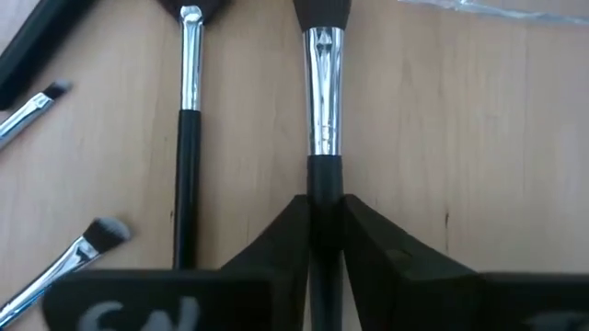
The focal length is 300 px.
<question>fingertips to the thin makeup brush @ (193,18), full move in tool frame pls
(A) left: 4.7 centimetres / down: 6.8 centimetres / forward: 2.5 centimetres (B) left: 4.7 centimetres / up: 6.8 centimetres / forward: 2.5 centimetres (C) right: 4.7 centimetres / down: 6.8 centimetres / forward: 2.5 centimetres (D) right: 4.7 centimetres / up: 6.8 centimetres / forward: 2.5 centimetres</question>
<answer>B</answer>
<question>What's the camera's distance to the small silver-ferruled brush @ (107,233)?
(A) 10.5 centimetres (B) 16.5 centimetres</question>
<answer>A</answer>
<question>Would the gripper have to move left or right to meet the small silver-ferruled brush @ (107,233)?
(A) right (B) left</question>
<answer>B</answer>
<question>Relative to the claw's center line in the wrist camera, how far up or down is the small silver-ferruled brush @ (107,233)?</question>
<answer>down: 0.4 centimetres</answer>
